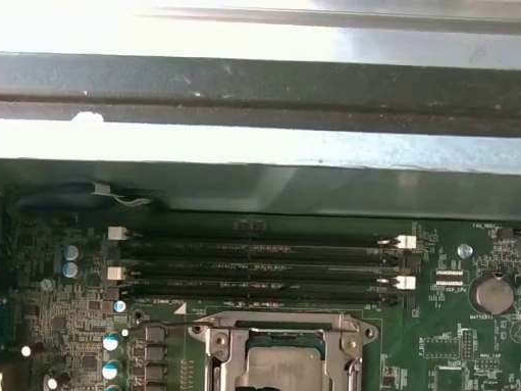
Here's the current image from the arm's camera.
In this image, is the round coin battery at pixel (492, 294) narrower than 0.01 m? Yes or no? No
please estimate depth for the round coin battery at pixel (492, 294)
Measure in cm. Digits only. 21.6
